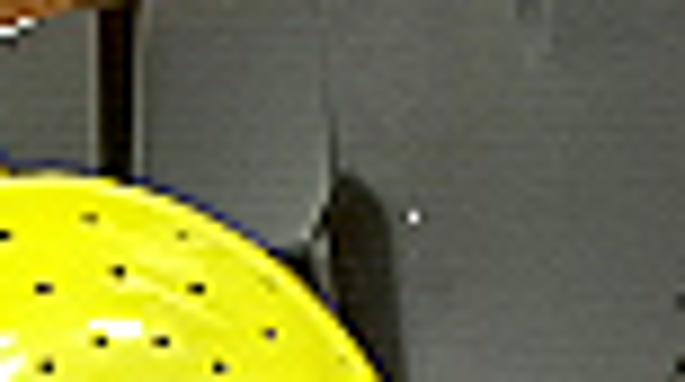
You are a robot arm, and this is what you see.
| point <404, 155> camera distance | 48.9 cm |
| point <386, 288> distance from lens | 47.3 cm |
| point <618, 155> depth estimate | 44.1 cm |
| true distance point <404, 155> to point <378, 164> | 1.7 cm |
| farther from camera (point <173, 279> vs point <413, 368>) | Point <413, 368> |
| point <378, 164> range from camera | 49.5 cm |
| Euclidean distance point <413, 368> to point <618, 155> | 16.1 cm |
